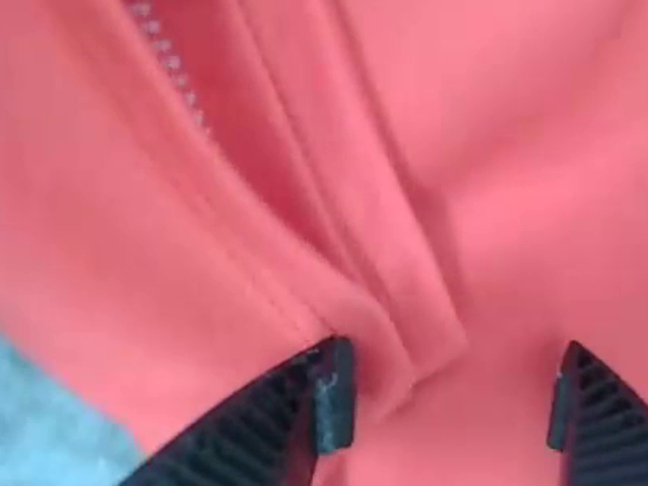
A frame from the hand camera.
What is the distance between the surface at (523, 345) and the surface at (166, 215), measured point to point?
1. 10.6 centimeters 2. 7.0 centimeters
2
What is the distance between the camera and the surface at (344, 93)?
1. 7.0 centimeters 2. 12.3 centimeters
2
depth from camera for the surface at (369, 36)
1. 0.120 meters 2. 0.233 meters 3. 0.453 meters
1
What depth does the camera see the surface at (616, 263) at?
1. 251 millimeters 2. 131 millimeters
2
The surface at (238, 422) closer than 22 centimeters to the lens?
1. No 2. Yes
2
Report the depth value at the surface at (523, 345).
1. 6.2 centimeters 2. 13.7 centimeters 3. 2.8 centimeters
2
